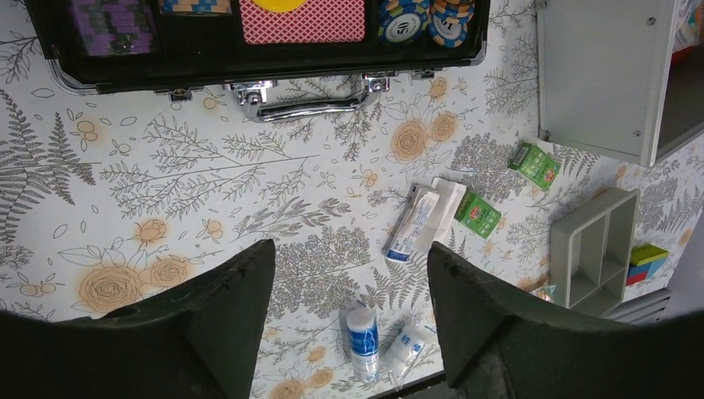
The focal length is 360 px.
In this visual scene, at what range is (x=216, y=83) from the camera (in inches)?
8.63

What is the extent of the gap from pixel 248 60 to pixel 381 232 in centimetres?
21.0

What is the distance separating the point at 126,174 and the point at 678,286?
104.3 centimetres

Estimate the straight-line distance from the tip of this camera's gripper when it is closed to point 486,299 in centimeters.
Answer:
7.3

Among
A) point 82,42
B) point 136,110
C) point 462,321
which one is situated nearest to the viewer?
point 462,321

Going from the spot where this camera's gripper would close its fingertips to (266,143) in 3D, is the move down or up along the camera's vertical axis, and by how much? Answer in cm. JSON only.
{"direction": "up", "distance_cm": 6.6}

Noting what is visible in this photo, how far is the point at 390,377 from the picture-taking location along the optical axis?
0.430 m

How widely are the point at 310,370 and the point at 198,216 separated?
22.4cm

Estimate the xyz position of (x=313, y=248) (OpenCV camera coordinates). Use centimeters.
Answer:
(-3.8, 4.2, 34.0)

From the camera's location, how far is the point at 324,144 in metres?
0.306

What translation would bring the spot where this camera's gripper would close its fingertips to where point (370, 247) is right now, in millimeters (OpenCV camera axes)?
(20, 27, 221)

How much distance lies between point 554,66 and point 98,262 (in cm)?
44.6

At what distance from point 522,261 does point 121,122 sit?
0.492 metres

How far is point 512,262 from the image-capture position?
0.490 m

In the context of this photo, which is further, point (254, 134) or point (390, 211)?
point (390, 211)

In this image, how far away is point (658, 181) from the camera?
58.6 centimetres

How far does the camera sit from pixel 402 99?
323 millimetres

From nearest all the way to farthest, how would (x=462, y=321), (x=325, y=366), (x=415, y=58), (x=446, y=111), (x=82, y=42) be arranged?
(x=462, y=321), (x=82, y=42), (x=415, y=58), (x=446, y=111), (x=325, y=366)

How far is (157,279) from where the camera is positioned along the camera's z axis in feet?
0.940

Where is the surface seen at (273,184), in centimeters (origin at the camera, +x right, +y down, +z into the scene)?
(-6.7, -1.6, 30.0)

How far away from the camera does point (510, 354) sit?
69 millimetres

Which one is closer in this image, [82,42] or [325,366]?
[82,42]

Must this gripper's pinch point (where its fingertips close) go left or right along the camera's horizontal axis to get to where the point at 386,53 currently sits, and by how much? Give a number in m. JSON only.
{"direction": "right", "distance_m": 0.026}

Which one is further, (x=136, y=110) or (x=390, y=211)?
(x=390, y=211)

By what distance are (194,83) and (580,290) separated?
1.991ft

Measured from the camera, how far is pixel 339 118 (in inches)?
11.95

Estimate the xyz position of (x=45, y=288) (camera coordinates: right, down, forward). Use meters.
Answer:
(-0.222, 0.061, 0.254)
